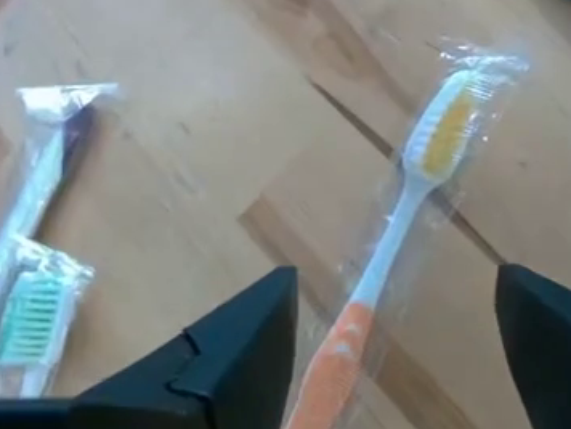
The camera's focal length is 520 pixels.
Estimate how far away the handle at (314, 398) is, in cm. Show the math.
Physical size ≈ 1.2 cm
Endpoints: (300, 393), (341, 409)
Size in the image = √((341 - 300)² + (409 - 393)²) = 44 px
Distance = focal length · physical size / size in the image = 520 · 1.2 / 44 = 14.2 cm
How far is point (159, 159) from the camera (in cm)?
16.3
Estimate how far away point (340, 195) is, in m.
0.145
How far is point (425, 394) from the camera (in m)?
0.131
